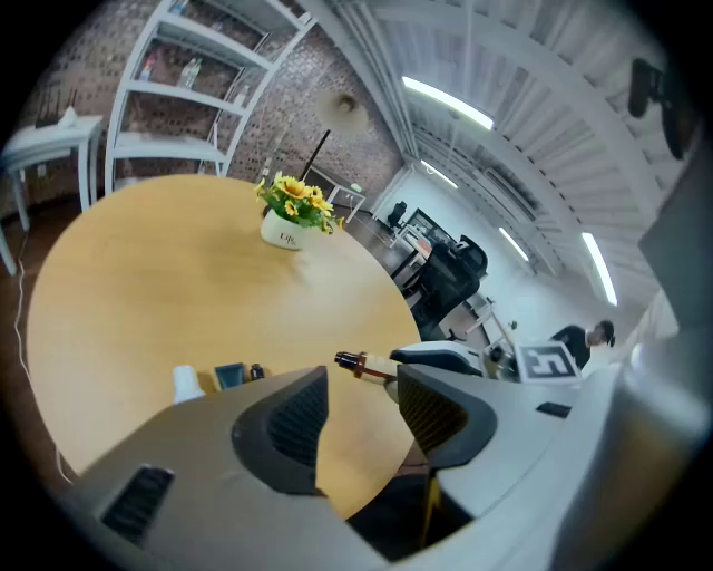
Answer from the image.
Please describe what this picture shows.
A fisheye view shows a gripper in front of a round, light wooden table with a pot of yellow flowers and several small items on it, in a room with a brick wall, shelves, office chairs and a person in the background.
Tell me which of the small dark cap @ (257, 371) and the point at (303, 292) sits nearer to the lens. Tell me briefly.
It looks like the small dark cap @ (257, 371) is nearer.
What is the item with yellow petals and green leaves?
It is an arrangement of yellow flowers in a white pot.
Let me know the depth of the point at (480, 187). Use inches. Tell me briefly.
It's roughly 130.6 inches from the lens.
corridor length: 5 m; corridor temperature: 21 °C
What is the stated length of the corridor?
The stated length of the corridor is 5 m.
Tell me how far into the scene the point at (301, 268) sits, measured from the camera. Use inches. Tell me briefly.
About 16.9 inches.
